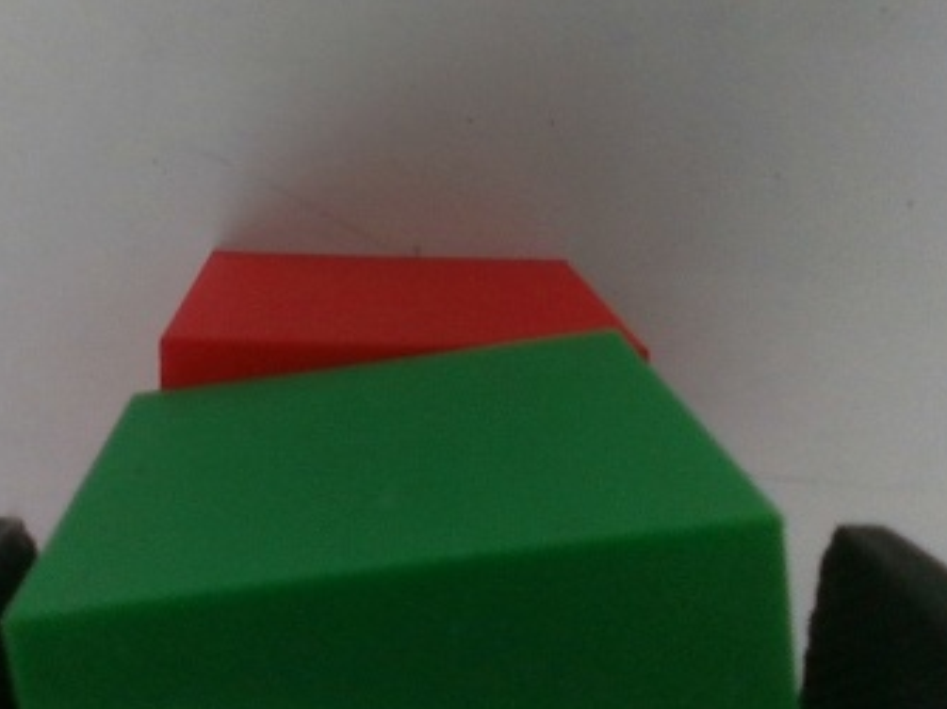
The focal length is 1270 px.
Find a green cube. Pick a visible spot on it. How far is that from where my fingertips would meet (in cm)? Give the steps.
Where the fingertips would meet: at (415, 627), depth ≈ 11.9 cm
Green cube: at (408, 572), depth ≈ 8.2 cm
Ahead = object depth − fingertip depth = 8.2 − 11.9 = -3.7 cm
Right of the fingertips ≈ -0.3 cm
Down from the fingertips ≈ -1.3 cm
Straight-line distance = √(ahead² + right² + down²) = √((-3.7)² + (-0.3)² + (-1.3)²) = 3.9 cm
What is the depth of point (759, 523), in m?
0.084
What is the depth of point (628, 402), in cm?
11.1
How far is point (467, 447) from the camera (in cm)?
10.2
